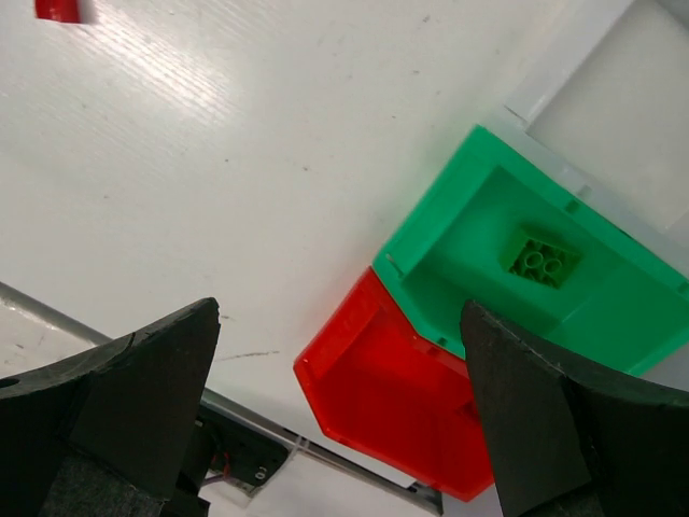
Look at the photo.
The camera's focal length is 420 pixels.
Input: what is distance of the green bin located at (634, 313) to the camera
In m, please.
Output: 0.292
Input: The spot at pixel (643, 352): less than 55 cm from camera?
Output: Yes.
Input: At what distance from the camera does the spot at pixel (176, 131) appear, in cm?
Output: 30.3
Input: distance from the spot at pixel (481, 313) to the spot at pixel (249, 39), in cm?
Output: 24.0
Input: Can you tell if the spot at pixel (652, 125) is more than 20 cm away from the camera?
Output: Yes.
